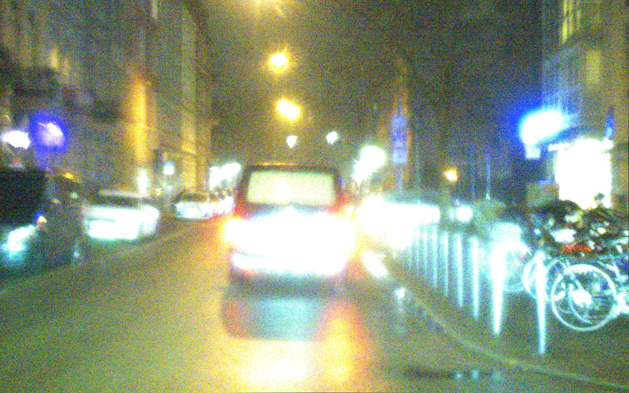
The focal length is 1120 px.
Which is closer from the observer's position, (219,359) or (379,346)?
(219,359)

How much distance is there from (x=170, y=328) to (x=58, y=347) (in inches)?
72.6

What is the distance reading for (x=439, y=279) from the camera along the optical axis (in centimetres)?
1937

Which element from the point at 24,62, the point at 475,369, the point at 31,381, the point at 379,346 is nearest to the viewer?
the point at 31,381

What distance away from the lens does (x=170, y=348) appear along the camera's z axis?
35.3 feet

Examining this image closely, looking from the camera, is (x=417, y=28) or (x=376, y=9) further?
(x=417, y=28)

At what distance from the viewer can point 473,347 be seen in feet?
36.0

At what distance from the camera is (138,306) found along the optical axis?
1492 centimetres

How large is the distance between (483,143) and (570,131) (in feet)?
47.5

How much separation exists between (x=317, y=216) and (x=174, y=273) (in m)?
4.90

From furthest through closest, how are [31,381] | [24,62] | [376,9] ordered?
[24,62]
[376,9]
[31,381]

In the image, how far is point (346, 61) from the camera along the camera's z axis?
1181 inches

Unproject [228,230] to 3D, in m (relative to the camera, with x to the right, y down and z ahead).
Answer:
(-1.22, 0.55, 16.35)

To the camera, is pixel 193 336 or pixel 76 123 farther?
pixel 76 123

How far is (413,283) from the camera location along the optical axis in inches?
924

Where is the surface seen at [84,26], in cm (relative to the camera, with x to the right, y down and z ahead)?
(-935, -677, 4601)

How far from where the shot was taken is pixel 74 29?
44.1 metres

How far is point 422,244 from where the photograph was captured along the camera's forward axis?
23438 mm

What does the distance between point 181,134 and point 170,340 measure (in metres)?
60.8

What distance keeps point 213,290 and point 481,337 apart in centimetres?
614

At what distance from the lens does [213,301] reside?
50.5 feet

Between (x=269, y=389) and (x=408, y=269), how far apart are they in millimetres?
14774

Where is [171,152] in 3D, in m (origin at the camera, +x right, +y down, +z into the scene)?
(-9.01, -2.56, 71.56)
